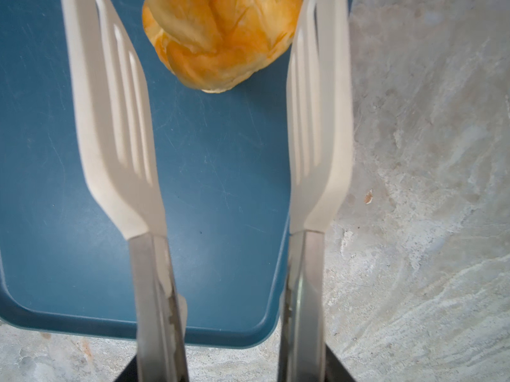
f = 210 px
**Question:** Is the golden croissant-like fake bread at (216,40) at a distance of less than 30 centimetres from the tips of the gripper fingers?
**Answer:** yes

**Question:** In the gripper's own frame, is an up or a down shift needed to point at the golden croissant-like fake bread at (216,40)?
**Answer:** up

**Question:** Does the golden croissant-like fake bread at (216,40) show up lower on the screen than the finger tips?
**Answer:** no

